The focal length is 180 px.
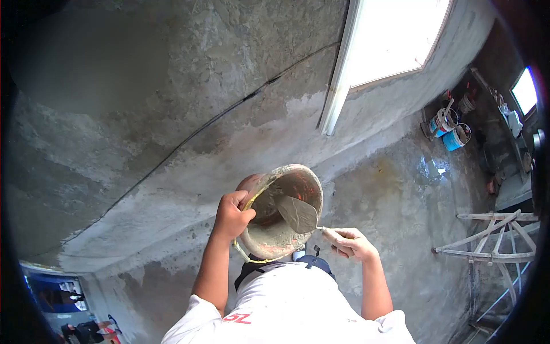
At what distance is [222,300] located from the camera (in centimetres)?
36.2

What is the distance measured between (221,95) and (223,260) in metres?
0.423

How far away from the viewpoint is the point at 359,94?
712 millimetres

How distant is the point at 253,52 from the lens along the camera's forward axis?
352mm

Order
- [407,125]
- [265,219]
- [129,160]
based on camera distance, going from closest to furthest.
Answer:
[129,160] → [265,219] → [407,125]

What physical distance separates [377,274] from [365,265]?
0.046m

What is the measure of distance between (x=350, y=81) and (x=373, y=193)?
1.197 metres

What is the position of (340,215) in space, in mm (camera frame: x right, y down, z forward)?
(562, 346, 1424)

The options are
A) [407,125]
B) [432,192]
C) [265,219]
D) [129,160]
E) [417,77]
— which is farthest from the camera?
[407,125]

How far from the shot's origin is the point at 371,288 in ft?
1.213

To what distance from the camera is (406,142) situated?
1470 millimetres

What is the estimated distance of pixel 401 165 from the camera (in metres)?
1.446

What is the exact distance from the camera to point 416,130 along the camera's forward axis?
1.456 m

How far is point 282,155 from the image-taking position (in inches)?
39.05

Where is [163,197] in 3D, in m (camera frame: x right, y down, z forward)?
(-0.538, 0.106, 0.726)

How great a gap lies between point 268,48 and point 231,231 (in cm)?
44.9

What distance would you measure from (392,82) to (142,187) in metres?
1.319

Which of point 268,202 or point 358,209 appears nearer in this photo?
point 268,202

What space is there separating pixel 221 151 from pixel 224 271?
442 millimetres

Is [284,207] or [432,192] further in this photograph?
[432,192]

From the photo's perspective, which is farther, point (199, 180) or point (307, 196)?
point (199, 180)

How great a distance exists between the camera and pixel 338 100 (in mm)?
599

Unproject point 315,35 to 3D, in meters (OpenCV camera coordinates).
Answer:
(0.111, -0.379, 0.359)
